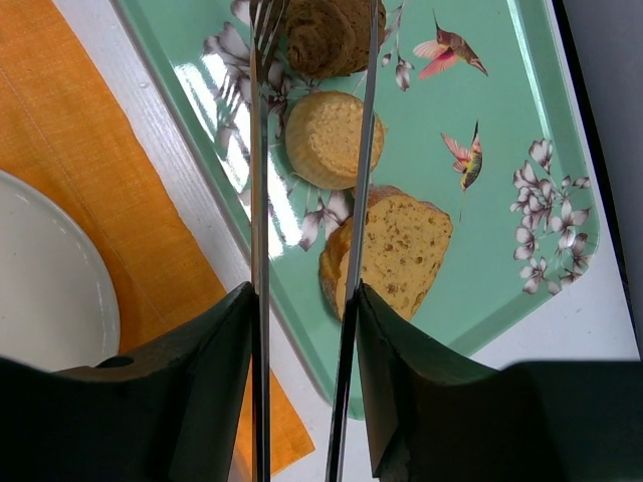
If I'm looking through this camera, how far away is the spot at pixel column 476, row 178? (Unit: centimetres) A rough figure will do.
approximately 33 centimeters
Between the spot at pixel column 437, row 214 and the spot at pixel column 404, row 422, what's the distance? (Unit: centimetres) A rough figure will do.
approximately 25 centimeters
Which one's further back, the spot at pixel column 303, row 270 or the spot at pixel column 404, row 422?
the spot at pixel column 303, row 270
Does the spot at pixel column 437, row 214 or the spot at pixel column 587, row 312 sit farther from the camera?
the spot at pixel column 587, row 312
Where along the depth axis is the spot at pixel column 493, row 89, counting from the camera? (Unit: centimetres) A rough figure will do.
approximately 33 centimeters
